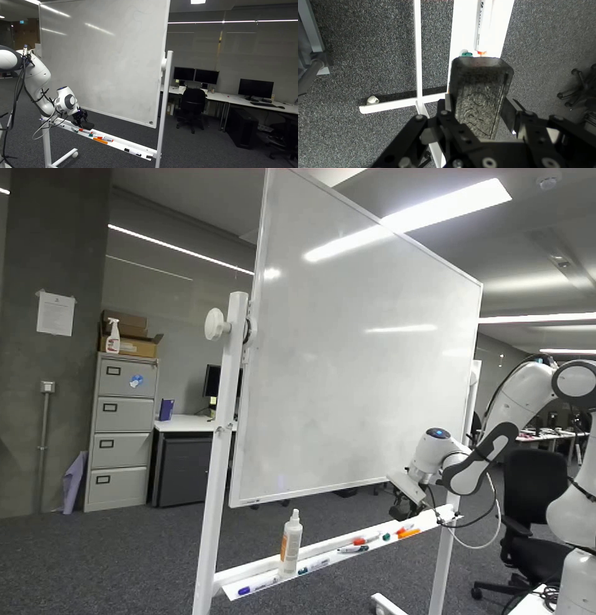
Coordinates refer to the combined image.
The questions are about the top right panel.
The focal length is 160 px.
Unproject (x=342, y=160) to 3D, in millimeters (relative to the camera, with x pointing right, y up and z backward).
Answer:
(-830, -628, -1300)

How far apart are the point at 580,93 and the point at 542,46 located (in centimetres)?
108.7

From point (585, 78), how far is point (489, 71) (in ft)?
8.426

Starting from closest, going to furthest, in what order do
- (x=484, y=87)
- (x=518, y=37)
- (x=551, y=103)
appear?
(x=484, y=87), (x=518, y=37), (x=551, y=103)

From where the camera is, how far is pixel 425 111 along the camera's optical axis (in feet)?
3.439

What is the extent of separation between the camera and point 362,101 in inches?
43.62

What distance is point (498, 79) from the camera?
0.445ft

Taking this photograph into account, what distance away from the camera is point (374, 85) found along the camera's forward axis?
107.8 cm

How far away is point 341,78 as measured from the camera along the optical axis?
0.982 meters

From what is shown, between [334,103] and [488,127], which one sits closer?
[488,127]

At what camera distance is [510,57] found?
1403 millimetres

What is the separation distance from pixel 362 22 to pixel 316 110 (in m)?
0.646

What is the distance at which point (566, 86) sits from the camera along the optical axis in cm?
197.0

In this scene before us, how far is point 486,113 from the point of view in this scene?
0.487ft

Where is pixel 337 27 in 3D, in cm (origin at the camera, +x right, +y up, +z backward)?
(-57.0, 29.7, -84.9)

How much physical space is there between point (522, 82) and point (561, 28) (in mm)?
587

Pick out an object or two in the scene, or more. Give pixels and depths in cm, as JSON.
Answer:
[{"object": "black rectangular block", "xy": [480, 100], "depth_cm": 14.2}]

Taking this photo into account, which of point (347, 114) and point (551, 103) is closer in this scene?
point (347, 114)
